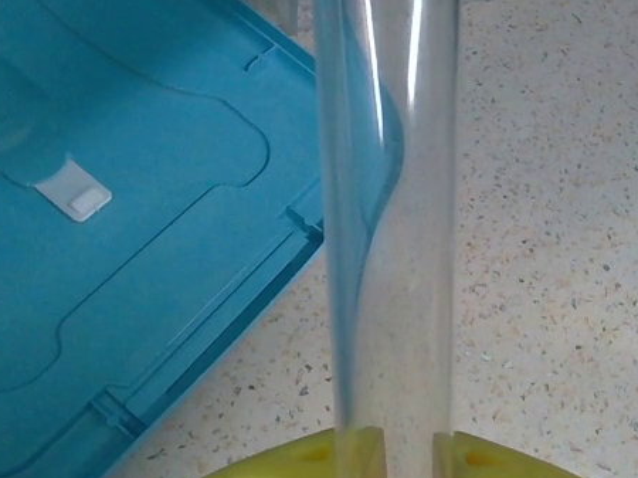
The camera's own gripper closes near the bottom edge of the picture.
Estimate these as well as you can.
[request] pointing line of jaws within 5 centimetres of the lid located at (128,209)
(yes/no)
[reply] no
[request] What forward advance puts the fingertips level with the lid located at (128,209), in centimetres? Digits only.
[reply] 15.1
